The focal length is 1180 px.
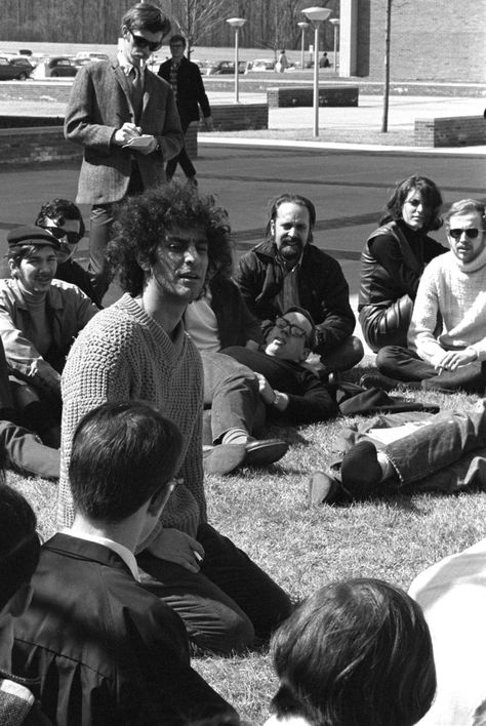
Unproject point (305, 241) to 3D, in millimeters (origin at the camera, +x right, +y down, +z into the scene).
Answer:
(350, -686, 6641)

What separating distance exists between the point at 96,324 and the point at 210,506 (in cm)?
158

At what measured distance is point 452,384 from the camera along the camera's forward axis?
21.4ft

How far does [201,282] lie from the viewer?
12.1ft

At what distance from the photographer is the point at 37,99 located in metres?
38.2

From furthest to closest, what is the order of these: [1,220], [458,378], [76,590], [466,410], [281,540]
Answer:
[1,220]
[458,378]
[466,410]
[281,540]
[76,590]

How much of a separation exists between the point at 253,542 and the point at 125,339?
1381mm

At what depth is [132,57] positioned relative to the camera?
728 centimetres

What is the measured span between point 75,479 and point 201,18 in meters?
53.4

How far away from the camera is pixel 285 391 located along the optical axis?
6234 mm

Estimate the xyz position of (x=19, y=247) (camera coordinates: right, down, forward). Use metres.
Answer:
(-1.09, -0.56, 5.75)

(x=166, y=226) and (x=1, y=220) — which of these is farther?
(x=1, y=220)

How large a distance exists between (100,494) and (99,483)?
2 cm

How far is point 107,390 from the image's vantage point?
3.39m

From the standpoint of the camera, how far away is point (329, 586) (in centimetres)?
190

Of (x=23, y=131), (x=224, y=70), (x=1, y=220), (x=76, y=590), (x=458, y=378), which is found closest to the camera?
(x=76, y=590)

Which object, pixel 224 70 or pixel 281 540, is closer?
pixel 281 540

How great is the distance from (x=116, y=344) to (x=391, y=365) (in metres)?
3.58

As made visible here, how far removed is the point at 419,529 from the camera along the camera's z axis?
182 inches

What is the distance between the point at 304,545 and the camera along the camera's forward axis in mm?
4504

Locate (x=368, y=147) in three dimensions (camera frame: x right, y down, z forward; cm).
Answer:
(249, -428, 2333)

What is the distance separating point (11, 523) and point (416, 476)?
3.34 meters

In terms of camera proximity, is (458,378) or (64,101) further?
(64,101)
